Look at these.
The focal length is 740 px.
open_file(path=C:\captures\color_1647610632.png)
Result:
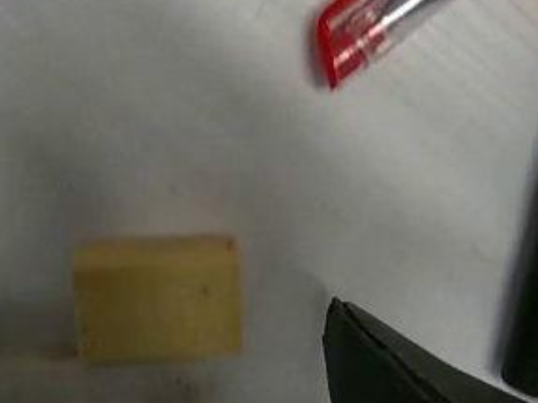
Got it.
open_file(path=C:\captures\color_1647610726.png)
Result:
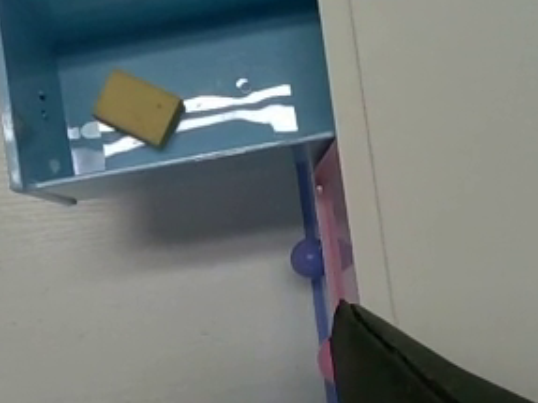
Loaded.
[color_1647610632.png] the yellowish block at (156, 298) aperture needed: 1.3 inches.
